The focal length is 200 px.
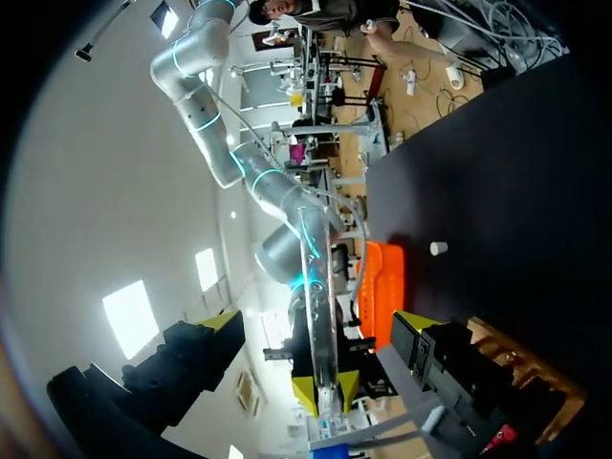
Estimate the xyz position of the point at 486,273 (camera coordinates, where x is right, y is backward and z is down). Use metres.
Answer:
(0.232, -0.202, 0.047)

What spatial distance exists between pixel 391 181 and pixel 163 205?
2506 mm

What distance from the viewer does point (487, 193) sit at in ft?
0.623

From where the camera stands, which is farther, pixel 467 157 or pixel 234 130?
pixel 234 130

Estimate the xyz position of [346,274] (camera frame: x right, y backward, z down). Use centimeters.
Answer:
(39.9, -261.8, 46.5)

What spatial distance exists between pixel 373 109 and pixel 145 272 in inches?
118.37

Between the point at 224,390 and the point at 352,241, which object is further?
the point at 352,241

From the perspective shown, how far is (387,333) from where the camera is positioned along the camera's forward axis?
459 millimetres

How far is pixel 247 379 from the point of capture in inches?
134.05

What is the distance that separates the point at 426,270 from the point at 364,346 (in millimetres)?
230

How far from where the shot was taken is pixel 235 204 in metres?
4.472

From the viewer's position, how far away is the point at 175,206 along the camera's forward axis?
2.204 metres

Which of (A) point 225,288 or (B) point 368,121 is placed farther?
(A) point 225,288

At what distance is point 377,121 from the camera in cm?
186.6

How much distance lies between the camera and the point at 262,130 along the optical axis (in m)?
4.995

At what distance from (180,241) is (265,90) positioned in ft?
16.703

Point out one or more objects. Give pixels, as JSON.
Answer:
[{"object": "test tube", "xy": [320, 288]}]

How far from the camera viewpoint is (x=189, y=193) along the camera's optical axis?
8.453ft
